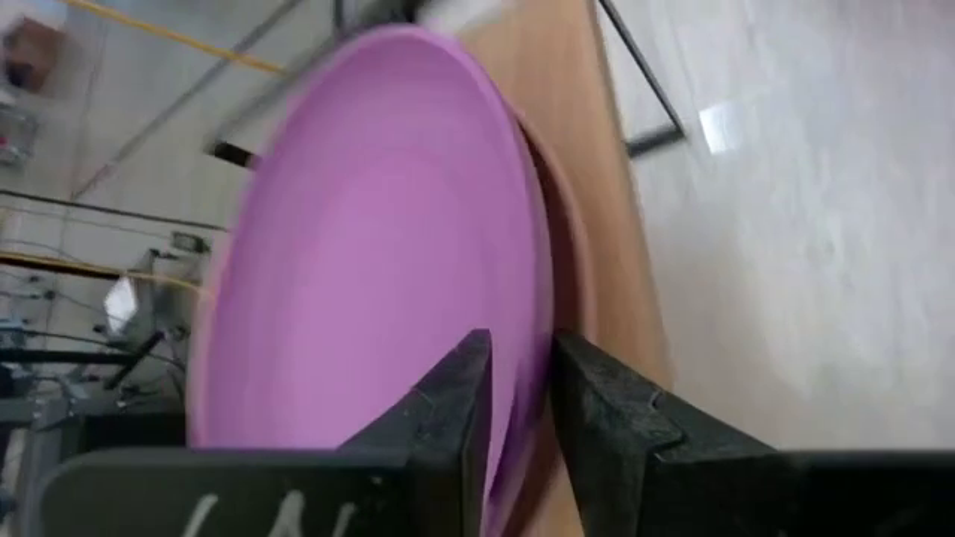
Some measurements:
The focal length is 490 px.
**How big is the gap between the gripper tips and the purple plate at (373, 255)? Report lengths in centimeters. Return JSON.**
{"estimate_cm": 9.0}

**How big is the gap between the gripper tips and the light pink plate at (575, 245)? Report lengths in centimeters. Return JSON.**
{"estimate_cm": 4.0}

